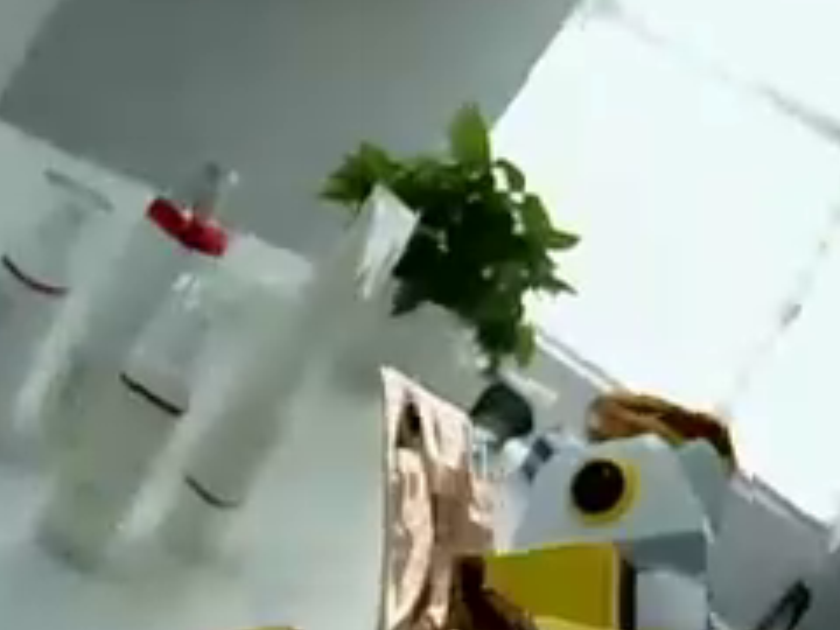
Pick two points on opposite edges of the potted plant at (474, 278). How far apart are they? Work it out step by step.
Real size ≈ 30.6 cm
Endpoints: (425, 154), (507, 362)
Size in pixels = √((507 - 425)² + (362 - 154)²) = 224 px
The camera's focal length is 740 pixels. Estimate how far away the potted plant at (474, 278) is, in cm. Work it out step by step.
Depth = focal length × real size / size in pixels = 740 × 30.6 / 224 = 101.1 cm
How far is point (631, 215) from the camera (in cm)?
227.8
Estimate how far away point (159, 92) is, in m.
2.981
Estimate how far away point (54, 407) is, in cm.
34.7
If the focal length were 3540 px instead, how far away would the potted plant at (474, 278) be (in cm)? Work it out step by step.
Depth = focal length × real size / size in pixels = 3540 × 30.6 / 224 = 483.6 cm
